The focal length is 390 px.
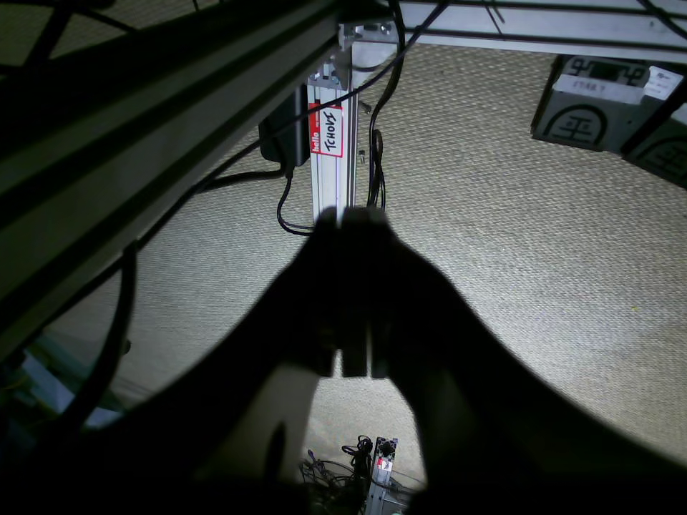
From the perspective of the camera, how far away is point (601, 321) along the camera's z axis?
2.396 ft

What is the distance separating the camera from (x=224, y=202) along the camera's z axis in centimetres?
85.6

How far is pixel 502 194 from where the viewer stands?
24.80 inches

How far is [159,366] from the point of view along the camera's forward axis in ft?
4.703

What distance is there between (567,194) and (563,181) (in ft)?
0.087

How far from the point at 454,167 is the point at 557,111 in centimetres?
17.0

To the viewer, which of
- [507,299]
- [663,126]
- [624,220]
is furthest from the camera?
[507,299]

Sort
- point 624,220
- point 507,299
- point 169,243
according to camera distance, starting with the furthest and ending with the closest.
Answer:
1. point 169,243
2. point 507,299
3. point 624,220

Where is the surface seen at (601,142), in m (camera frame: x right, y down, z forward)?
(0.342, -0.152, 0.502)

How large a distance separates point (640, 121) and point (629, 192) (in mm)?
145

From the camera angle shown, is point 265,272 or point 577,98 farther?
point 265,272

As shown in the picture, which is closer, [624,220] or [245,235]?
[624,220]

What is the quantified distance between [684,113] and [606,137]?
0.083 meters

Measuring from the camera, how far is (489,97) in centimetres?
54.5

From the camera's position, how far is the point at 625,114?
461mm

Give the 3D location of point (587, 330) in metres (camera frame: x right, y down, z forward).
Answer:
(0.485, 0.144, 0.752)

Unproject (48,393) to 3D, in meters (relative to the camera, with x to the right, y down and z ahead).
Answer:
(-1.203, 0.557, 1.650)

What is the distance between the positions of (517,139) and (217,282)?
31.03 inches

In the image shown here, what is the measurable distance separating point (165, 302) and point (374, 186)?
0.788 metres

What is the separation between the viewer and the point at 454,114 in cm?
57.3

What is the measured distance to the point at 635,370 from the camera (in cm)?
78.1

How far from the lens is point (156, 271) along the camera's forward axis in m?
1.083
